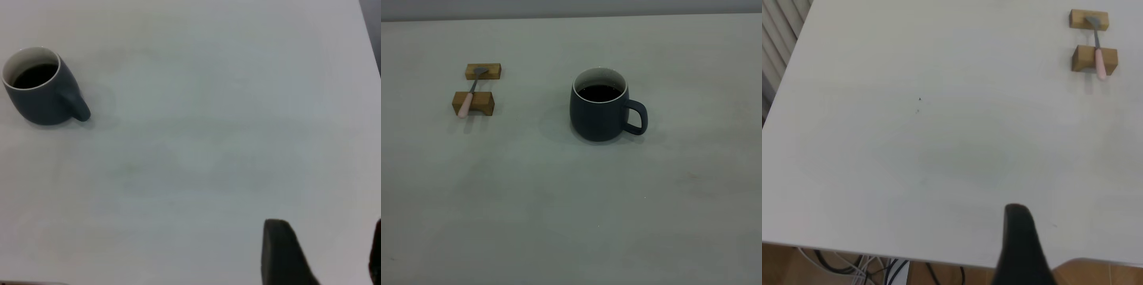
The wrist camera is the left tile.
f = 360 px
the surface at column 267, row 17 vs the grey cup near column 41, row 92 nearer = The grey cup near column 41, row 92.
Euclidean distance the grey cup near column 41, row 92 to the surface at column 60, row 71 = 1.6 inches.
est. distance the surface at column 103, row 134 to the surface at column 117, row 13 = 10.3 inches.
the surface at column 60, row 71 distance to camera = 19.8 inches.
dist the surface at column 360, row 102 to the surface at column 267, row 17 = 9.2 inches.
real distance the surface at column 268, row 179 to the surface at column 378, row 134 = 7.5 inches.
